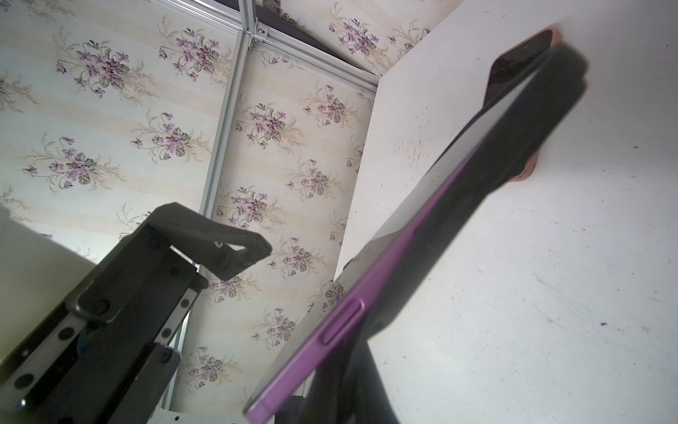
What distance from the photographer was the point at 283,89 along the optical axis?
27.45 inches

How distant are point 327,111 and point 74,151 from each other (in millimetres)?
635

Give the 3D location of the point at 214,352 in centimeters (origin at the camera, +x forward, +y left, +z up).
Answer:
(69.2, 37.9, -38.8)

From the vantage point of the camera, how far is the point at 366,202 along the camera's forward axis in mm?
616

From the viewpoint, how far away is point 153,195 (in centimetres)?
62.3

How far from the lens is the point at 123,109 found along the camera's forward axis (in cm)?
58.9

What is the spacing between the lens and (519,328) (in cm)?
22.0

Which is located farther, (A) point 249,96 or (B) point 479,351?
(A) point 249,96

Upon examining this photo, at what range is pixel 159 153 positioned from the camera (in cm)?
61.9

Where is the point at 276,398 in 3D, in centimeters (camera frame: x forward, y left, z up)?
(7.3, 2.1, -5.4)

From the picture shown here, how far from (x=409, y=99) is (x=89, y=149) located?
766mm

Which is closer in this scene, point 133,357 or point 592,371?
point 133,357

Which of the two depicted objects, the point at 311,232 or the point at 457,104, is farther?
the point at 311,232

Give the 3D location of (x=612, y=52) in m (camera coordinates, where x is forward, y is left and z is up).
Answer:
(0.199, -0.225, 0.124)

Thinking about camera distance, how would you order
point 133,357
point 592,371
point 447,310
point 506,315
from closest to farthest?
point 133,357 < point 592,371 < point 506,315 < point 447,310

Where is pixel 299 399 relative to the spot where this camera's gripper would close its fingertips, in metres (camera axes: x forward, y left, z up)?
(0.127, 0.041, -0.115)

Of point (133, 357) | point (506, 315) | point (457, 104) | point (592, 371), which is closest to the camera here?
point (133, 357)

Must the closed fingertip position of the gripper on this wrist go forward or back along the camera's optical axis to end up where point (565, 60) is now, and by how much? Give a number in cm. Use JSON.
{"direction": "back", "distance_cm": 3.5}

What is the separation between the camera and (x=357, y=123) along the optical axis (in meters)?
0.770

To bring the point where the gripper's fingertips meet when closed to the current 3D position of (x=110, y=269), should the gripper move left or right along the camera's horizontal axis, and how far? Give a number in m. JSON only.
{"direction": "left", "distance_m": 0.130}

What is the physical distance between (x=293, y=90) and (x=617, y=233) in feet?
2.382

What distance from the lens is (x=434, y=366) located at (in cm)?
30.1

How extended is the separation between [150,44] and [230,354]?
2.661 ft

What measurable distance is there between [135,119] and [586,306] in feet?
2.852

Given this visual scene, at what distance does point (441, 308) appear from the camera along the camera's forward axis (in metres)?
0.310

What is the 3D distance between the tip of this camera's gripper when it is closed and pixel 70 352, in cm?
14.7

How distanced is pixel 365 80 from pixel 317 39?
17.5 centimetres
